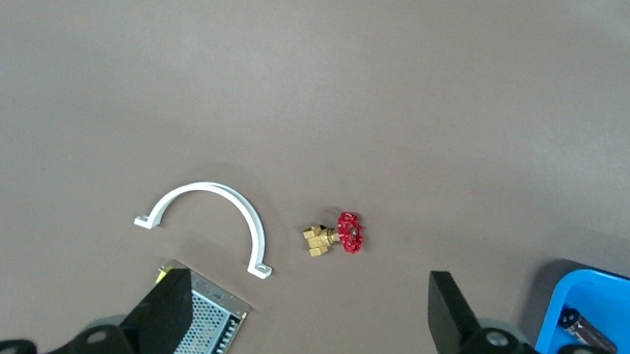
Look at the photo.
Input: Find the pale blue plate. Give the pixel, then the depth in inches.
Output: no pale blue plate visible
Input: The red valve — depth? Roughly is fine.
Output: approximately 20 inches
